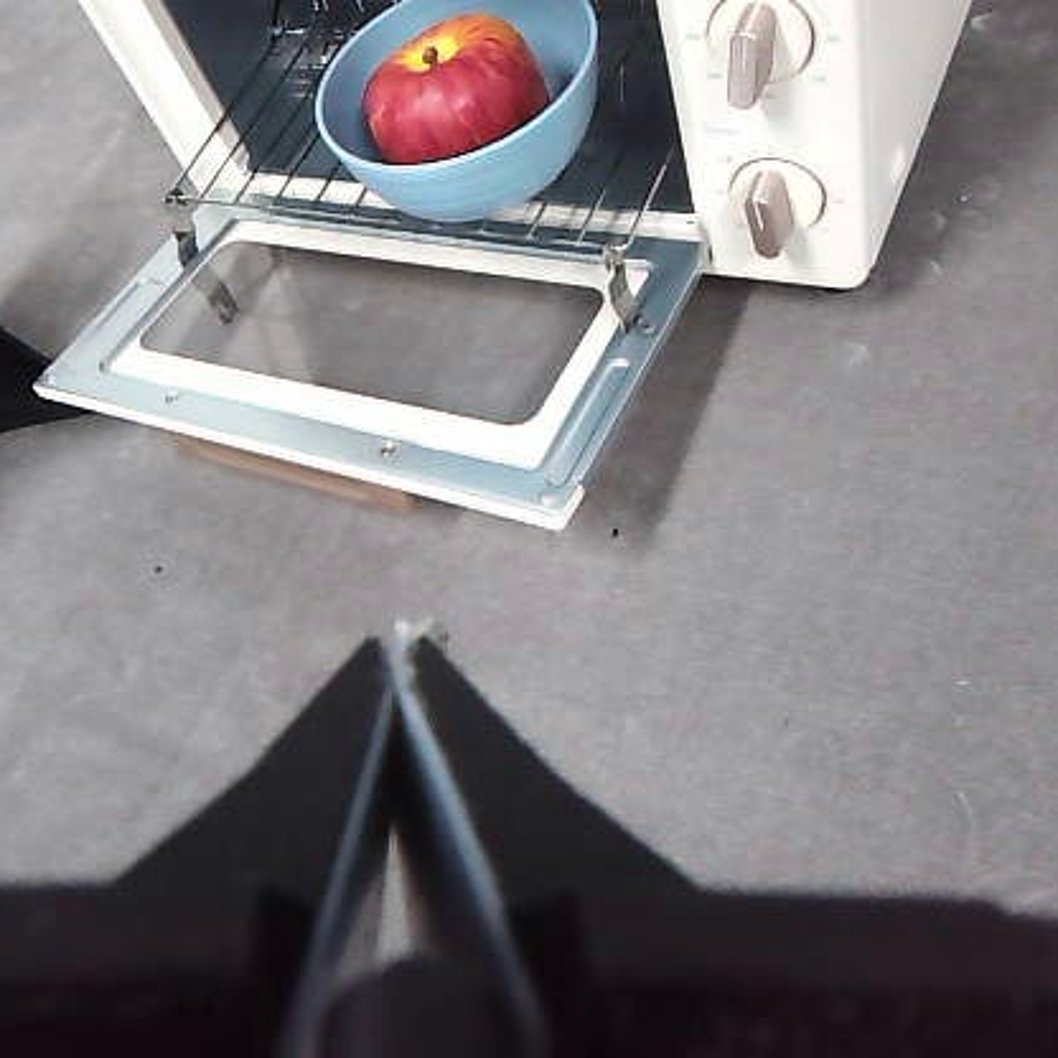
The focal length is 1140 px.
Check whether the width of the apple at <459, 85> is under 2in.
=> No
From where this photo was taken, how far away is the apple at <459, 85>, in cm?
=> 44.5cm
